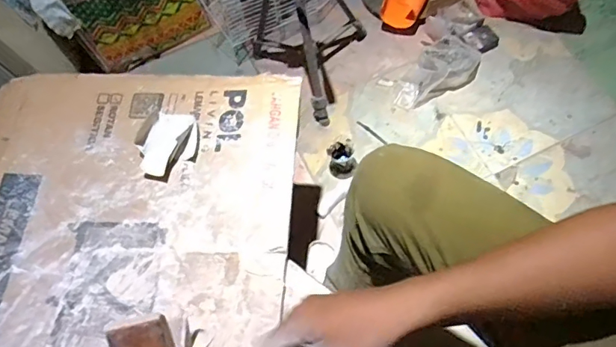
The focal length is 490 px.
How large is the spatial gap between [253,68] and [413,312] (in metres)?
1.13

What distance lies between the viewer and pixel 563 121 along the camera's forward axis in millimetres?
1181

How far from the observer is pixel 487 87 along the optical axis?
1.24m

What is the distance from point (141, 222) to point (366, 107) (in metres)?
0.69

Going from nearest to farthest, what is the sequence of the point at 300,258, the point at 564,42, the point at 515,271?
the point at 515,271
the point at 300,258
the point at 564,42

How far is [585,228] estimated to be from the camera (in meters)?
0.39

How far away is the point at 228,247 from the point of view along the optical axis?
728mm

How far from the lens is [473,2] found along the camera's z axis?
1.31m

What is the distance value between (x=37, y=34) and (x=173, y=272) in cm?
84.7

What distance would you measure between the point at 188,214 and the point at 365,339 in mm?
443

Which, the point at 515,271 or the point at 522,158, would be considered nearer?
the point at 515,271

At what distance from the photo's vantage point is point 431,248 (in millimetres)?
498

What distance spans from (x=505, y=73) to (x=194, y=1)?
2.849 ft

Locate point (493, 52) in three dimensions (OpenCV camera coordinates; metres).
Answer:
(0.501, -0.327, 1.275)

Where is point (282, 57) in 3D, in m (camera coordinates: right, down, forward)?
(-0.071, -0.326, 1.364)

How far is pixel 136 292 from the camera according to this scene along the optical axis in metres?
0.72

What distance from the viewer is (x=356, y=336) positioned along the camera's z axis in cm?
38.3

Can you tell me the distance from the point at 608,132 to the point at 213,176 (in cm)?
92.7

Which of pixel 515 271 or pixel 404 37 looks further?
pixel 404 37

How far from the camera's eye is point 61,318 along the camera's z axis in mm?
714

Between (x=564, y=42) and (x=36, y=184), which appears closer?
(x=36, y=184)

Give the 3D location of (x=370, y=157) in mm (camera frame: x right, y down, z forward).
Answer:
(71, -18, 549)

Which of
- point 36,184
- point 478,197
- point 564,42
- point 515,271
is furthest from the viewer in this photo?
point 564,42
